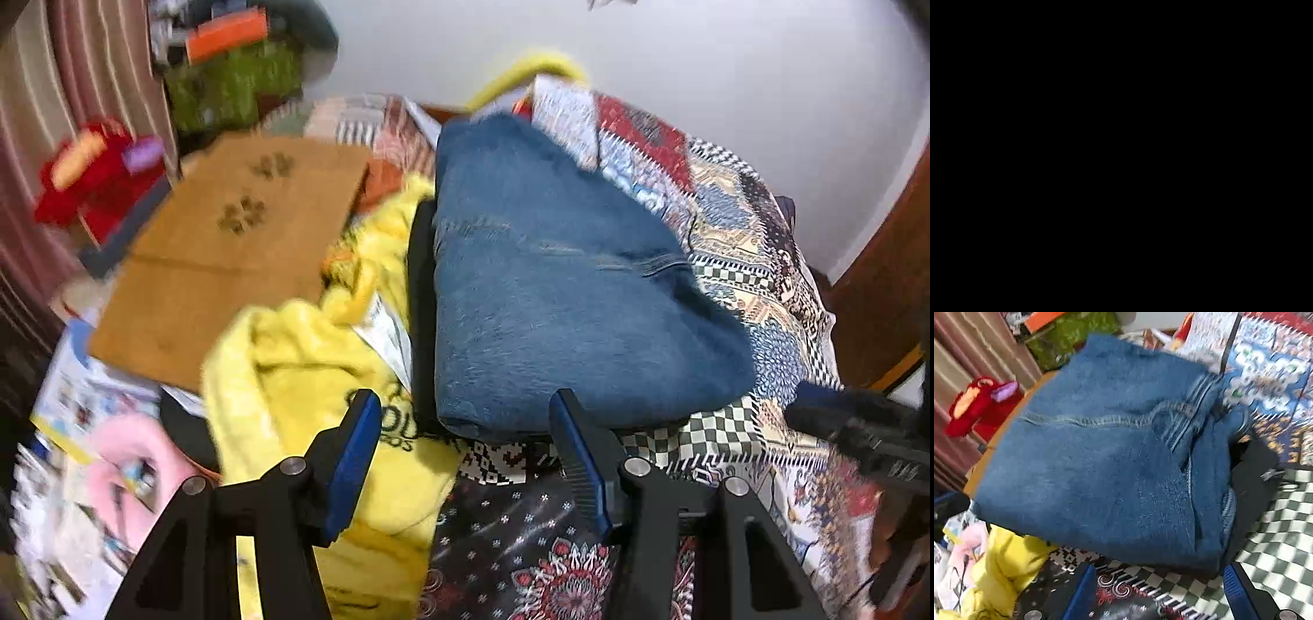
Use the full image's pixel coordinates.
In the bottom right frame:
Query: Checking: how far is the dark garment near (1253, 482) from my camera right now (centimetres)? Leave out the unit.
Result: 16.7
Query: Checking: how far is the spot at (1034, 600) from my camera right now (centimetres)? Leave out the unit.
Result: 24.6
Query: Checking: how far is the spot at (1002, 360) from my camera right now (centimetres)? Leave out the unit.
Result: 140.0
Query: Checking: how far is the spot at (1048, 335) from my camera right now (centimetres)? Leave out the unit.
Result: 124.8
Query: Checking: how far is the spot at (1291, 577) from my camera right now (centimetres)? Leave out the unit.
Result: 14.2
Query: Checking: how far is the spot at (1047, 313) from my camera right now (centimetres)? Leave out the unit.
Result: 108.5
